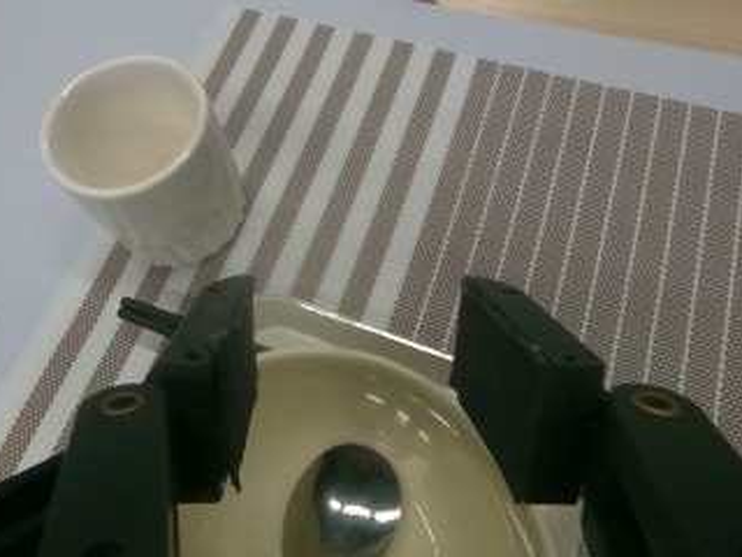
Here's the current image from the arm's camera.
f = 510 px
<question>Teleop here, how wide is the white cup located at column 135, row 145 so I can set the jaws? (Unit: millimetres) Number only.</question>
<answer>59</answer>
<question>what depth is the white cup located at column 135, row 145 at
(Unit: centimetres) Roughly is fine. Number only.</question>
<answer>22</answer>
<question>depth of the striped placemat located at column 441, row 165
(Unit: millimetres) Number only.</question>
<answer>240</answer>
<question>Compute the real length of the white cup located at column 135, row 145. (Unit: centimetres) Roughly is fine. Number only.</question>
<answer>9</answer>
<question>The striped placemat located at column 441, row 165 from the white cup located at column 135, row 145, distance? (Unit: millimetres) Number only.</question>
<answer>140</answer>
